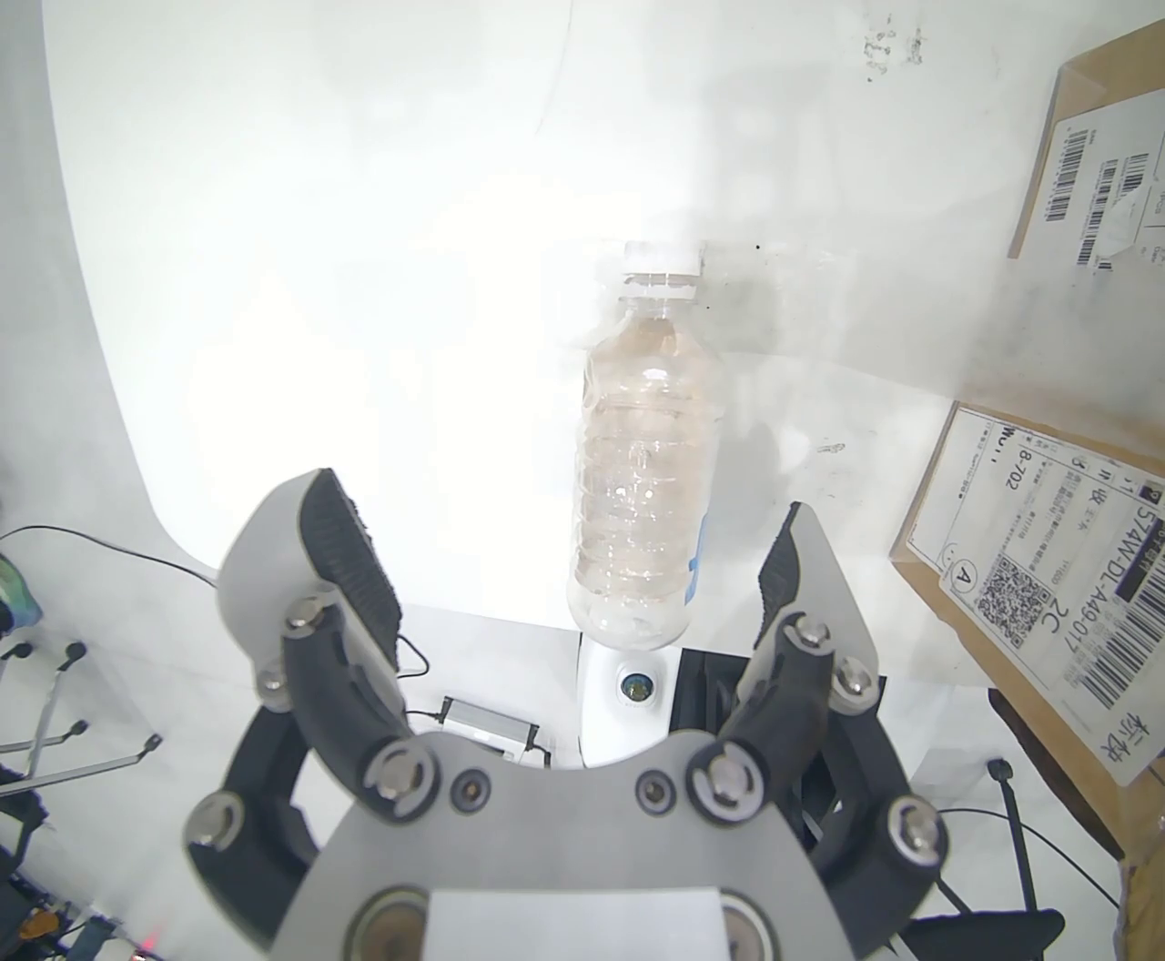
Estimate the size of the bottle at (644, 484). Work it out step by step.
Physical size ≈ 17.4 cm
Edge pixels: (628, 649), (669, 245)
Apparent size = √((669 - 628)² + (649 - 245)²) = 406 px
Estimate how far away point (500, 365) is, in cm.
22.4
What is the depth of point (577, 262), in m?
0.199
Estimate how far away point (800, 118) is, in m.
0.165
